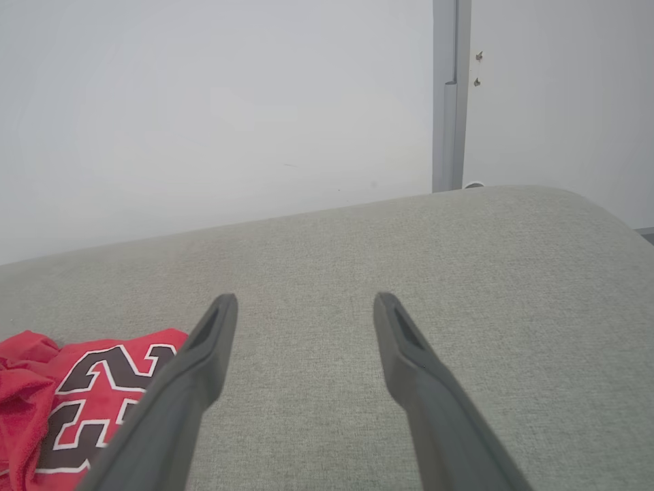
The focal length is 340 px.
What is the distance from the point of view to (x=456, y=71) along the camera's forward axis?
57.8 cm

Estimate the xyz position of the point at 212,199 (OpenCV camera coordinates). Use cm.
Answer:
(-22.4, -8.9, 63.8)

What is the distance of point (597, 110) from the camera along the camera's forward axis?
620 millimetres

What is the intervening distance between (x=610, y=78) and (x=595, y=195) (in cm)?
22.3

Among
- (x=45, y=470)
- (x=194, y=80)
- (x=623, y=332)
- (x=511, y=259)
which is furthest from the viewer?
(x=194, y=80)

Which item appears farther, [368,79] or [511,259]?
[368,79]

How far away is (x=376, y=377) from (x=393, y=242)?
0.167m

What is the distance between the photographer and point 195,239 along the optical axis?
17.72 inches

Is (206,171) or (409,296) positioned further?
(206,171)

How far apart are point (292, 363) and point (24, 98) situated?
2.164 feet

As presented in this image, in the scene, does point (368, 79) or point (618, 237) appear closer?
point (618, 237)

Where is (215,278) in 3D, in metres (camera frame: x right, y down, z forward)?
(-0.119, 0.036, 0.352)

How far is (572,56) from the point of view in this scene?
22.53 inches

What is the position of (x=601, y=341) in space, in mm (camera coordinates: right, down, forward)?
(189, 66, 241)

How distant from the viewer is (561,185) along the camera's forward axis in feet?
2.273

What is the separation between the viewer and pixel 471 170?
675mm

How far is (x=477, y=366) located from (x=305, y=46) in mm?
493

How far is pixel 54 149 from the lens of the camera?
571mm

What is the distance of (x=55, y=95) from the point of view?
1.707ft

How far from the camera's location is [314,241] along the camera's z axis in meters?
0.391

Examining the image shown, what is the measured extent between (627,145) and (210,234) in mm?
770

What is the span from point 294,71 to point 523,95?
1.313 feet

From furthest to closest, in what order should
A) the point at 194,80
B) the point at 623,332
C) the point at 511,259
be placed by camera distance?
the point at 194,80 > the point at 511,259 > the point at 623,332
